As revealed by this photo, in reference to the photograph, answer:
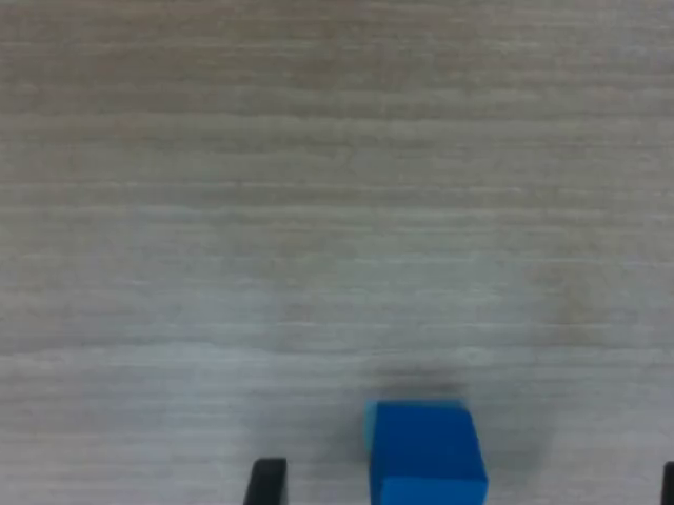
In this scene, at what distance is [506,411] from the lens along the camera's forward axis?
17.7 cm

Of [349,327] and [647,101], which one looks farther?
[349,327]

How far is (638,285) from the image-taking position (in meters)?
0.16

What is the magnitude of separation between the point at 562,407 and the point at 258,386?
0.271 feet

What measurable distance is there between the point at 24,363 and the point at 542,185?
13.7 centimetres

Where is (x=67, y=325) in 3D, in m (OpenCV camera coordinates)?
(-0.067, 0.018, 0.163)

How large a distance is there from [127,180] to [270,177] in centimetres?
3.2

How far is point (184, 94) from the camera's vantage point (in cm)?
13.7

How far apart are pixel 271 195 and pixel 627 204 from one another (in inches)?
3.23

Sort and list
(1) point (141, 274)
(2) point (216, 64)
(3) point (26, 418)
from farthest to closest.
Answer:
(3) point (26, 418)
(1) point (141, 274)
(2) point (216, 64)

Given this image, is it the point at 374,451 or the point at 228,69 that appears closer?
the point at 228,69

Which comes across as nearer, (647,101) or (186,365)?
(647,101)

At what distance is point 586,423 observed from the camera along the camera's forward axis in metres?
0.18

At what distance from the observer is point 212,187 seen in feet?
0.48

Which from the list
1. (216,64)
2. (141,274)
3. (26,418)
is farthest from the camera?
(26,418)

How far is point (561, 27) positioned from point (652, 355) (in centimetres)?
8.9

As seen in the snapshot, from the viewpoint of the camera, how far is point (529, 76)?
13.6 cm

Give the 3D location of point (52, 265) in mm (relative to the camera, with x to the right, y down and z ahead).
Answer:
(-68, 3, 156)

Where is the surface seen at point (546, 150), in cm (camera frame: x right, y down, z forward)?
(4.7, -2.3, 14.4)

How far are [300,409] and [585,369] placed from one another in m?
0.08

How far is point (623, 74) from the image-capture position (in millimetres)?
136

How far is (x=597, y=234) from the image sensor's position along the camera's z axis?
153 mm

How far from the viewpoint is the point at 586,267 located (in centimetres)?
15.7
